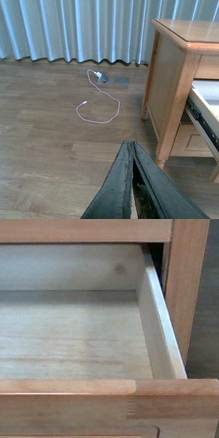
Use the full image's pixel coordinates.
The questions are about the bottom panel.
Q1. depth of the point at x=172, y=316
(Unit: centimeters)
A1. around 49.9cm

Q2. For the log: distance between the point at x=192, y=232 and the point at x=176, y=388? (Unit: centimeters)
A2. around 20.9cm

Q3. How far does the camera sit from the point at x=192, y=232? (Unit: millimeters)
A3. around 433mm

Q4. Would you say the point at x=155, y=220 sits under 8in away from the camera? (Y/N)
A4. N

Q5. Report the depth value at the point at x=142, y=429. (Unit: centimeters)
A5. around 29.6cm

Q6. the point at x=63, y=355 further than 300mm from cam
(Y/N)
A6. Y

